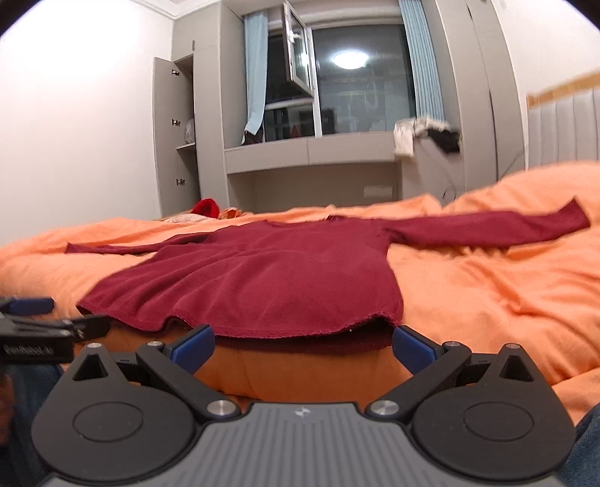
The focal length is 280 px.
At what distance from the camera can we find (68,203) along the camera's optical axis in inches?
50.91

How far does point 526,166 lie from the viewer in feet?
4.915

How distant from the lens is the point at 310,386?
214mm

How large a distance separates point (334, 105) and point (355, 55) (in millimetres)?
651

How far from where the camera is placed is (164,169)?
2.112 meters

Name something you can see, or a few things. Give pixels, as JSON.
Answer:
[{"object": "orange bed cover", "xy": [487, 292]}]

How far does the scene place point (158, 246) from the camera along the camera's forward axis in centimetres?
56.9

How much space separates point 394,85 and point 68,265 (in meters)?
3.016

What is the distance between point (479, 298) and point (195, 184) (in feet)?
8.872

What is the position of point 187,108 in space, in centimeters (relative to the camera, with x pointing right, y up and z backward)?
(-112.8, 146.9, -225.8)

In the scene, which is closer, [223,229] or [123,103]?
[223,229]

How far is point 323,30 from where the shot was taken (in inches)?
88.35

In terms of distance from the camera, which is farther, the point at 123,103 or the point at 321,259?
the point at 123,103

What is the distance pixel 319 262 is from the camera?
34.7 cm

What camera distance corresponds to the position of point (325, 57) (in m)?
2.375

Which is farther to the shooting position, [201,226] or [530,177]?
[201,226]

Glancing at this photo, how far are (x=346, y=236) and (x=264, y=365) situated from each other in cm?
33.8

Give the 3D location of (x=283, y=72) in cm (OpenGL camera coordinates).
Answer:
(-20.5, 192.3, -239.9)
